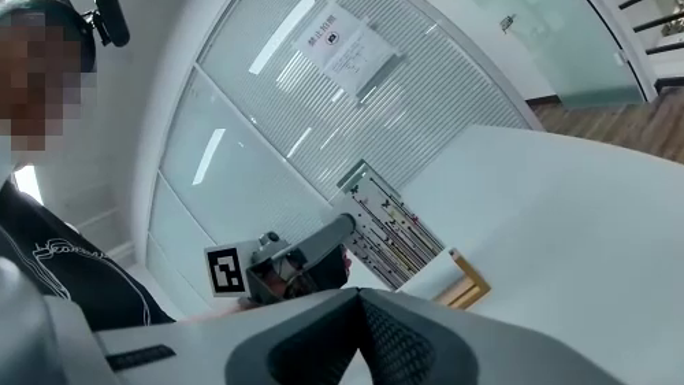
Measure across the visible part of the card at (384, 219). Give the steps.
True size ≈ 8.9 cm
Opposite edges: (350, 250), (403, 203)
Size in pixels = √((403 - 350)² + (250 - 203)²) = 71 px
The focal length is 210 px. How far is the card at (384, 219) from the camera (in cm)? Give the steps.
Depth = focal length × true size / size in pixels = 210 × 8.9 / 71 = 26.3 cm
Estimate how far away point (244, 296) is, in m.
0.21
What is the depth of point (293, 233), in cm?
133.5
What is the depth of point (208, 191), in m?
1.40
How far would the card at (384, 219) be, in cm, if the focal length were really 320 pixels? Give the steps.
Depth = focal length × true size / size in pixels = 320 × 8.9 / 71 = 40.1 cm
